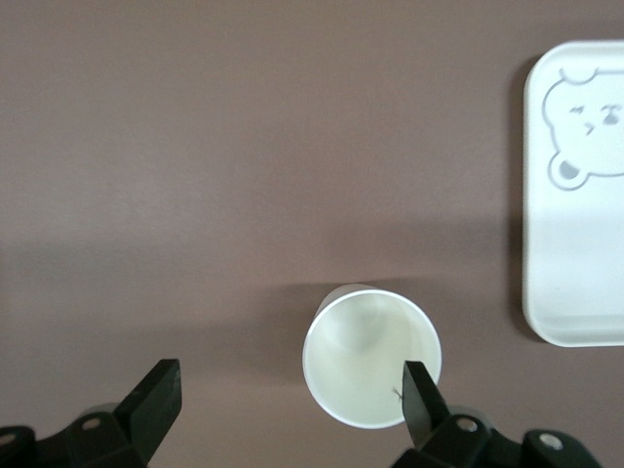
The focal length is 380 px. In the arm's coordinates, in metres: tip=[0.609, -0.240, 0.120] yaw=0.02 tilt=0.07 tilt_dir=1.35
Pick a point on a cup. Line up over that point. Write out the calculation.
Cup: at (367, 329)
Where the gripper would land: (299, 316)
Gap right in the picture ≈ 0.051 m
Gap up in the picture ≈ -0.010 m
Picture right, in the arm's axes = (cos(yaw), sin(yaw)) = (cos(0.02), sin(0.02)) = (1.000, 0.020)
Picture up, in the arm's axes = (-sin(yaw), cos(yaw)) = (-0.020, 1.000)
Move = gap right × picture right + gap up × picture up = 0.051 × (1.000, 0.020) + (-0.010) × (-0.020, 1.000) = (0.051, -0.009) m
Goal = tip + move = (0.609, -0.240) + (0.051, -0.009) = (0.660, -0.249) m
Length of the move = √(0.051² + (-0.009)²) = 0.052 m
Lined up before moving (within 0.02 m)? 0.052 ≥ 0.02, so no
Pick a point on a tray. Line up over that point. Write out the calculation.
Tray: at (575, 85)
Where the gripper would land: (299, 316)
Gap right in the picture ≈ 0.209 m
Gap up in the picture ≈ 0.170 m
Picture right, in the arm's axes = (cos(yaw), sin(yaw)) = (cos(0.02), sin(0.02)) = (1.000, 0.020)
Picture up, in the arm's axes = (-sin(yaw), cos(yaw)) = (-0.020, 1.000)
Move = gap right × picture right + gap up × picture up = 0.209 × (1.000, 0.020) + 0.170 × (-0.020, 1.000) = (0.206, 0.174) m
Goal = tip + move = (0.609, -0.240) + (0.206, 0.174) = (0.815, -0.066) m
Length of the move = √(0.206² + 0.174²) = 0.270 m
Lined up before moving (within 0.02 m)? 0.270 ≥ 0.02, so no
